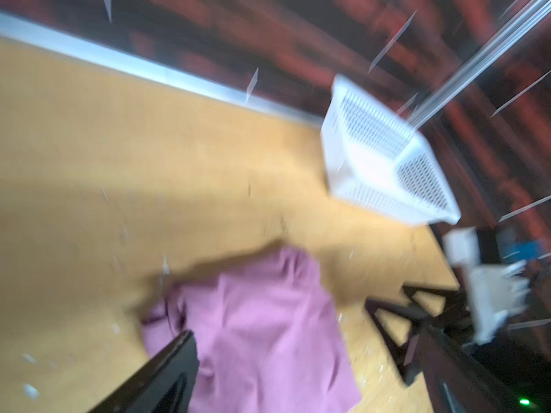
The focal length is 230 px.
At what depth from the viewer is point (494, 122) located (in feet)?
1.686

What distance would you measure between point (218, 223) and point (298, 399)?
0.211 m

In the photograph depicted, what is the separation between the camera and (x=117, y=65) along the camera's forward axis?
355 millimetres

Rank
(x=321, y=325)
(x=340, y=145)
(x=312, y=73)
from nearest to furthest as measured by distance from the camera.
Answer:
1. (x=321, y=325)
2. (x=340, y=145)
3. (x=312, y=73)

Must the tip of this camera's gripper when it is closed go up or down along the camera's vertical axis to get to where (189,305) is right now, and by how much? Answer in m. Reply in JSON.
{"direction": "down", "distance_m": 0.038}

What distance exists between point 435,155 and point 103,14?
2.505ft

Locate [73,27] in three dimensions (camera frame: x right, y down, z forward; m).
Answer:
(-0.270, -0.229, 0.351)

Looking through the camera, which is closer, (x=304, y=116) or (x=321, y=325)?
(x=321, y=325)

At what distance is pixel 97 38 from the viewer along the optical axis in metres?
0.366

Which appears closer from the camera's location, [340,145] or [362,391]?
[362,391]

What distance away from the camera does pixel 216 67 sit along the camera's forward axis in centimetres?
43.7

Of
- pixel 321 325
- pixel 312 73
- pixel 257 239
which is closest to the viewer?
pixel 321 325

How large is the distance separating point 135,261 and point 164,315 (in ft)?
0.196

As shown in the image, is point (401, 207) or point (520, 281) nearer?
point (520, 281)

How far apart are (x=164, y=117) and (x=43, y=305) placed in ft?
0.794

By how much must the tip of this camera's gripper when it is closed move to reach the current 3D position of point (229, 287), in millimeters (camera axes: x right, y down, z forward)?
(-60, 32, 164)

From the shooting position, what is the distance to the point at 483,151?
0.533 m

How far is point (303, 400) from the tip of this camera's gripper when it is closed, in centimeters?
21.5

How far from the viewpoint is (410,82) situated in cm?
56.5

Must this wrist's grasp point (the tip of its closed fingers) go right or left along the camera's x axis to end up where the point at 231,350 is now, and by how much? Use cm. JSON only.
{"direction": "left", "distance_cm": 5.5}

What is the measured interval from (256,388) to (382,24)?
568mm

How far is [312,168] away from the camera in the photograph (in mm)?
469

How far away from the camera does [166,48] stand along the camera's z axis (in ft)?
1.294

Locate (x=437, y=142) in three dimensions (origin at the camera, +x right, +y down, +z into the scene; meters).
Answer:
(0.473, -0.174, 0.620)

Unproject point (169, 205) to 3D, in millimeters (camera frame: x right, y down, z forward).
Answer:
(-124, 0, 295)

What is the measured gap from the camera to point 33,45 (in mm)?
310

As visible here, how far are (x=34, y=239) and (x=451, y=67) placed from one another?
831 mm
